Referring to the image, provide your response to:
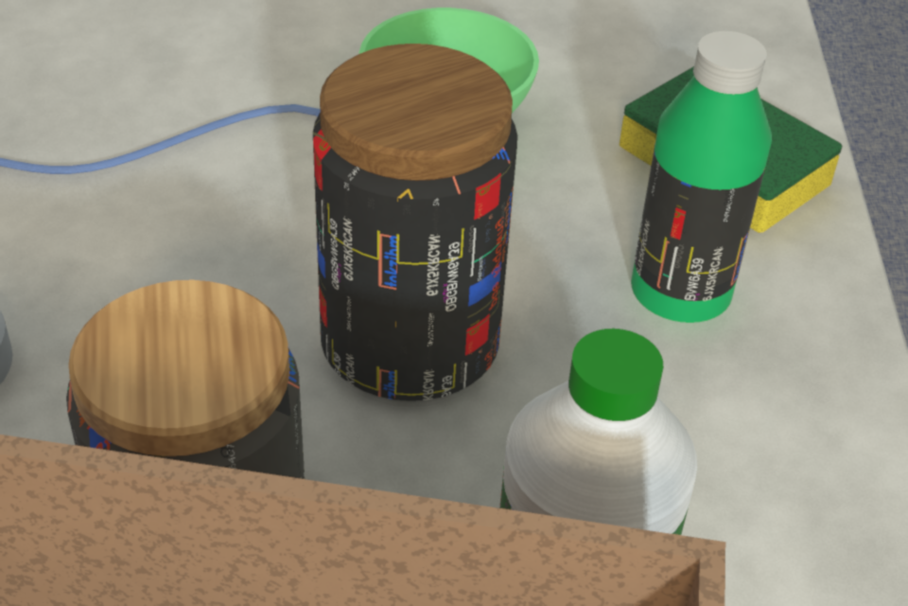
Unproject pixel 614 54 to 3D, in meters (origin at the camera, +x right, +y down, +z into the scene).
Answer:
(0.100, -0.155, 0.852)

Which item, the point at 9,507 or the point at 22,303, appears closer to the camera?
the point at 9,507

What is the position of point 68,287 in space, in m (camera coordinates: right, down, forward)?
(-0.192, -0.008, 0.681)

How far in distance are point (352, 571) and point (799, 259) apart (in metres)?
0.396

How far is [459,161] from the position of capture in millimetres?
541

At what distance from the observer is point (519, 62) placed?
79.3 cm

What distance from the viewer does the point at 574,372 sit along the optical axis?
17.47 inches

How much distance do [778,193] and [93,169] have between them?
14.54 inches

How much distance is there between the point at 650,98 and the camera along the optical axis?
768 mm

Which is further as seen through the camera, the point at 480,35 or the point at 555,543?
the point at 480,35

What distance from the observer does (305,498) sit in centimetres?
37.9

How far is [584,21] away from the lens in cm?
87.8

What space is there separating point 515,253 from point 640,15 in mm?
252

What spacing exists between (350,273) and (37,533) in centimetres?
20.8

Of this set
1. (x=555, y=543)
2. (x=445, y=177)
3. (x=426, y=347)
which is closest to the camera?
(x=555, y=543)

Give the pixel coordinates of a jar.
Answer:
(412,218)

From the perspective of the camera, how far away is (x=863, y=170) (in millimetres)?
2296

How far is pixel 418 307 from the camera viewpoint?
586mm
